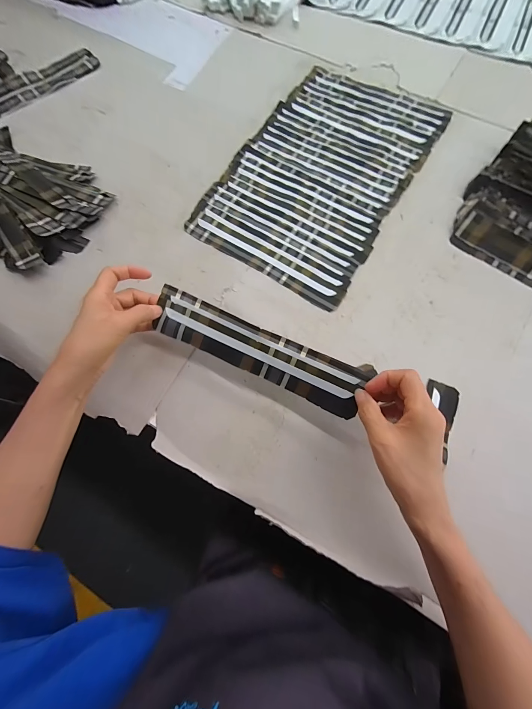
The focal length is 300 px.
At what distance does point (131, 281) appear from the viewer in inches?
16.73

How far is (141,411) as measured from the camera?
14.32 inches

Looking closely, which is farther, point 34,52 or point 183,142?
point 34,52

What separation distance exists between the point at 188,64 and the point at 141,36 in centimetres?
13.5

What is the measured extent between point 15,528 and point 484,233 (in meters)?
0.672

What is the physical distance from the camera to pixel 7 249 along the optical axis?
0.417 meters

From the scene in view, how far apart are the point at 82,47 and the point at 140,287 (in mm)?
577

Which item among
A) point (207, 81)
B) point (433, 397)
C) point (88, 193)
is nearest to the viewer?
point (433, 397)

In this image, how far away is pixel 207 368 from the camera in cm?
38.0

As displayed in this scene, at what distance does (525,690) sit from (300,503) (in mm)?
205

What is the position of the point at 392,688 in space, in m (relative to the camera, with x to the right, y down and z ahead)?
(0.134, 0.354, 0.314)

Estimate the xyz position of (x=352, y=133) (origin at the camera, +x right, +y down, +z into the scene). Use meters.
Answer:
(0.149, -0.381, 0.511)

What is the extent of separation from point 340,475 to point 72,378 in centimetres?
30.2

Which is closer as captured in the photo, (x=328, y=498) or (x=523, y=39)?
(x=328, y=498)

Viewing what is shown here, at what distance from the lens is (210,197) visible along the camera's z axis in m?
0.472

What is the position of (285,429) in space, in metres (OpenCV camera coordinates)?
(0.023, 0.090, 0.355)

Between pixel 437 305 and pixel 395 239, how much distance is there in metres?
0.117

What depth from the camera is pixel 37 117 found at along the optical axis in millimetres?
542

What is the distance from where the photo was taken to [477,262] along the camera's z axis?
0.433 metres

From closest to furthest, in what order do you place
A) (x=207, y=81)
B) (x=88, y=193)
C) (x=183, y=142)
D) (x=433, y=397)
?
(x=433, y=397)
(x=88, y=193)
(x=183, y=142)
(x=207, y=81)

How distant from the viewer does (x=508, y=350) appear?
1.298 feet

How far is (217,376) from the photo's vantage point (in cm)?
37.7

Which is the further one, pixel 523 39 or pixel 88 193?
pixel 523 39
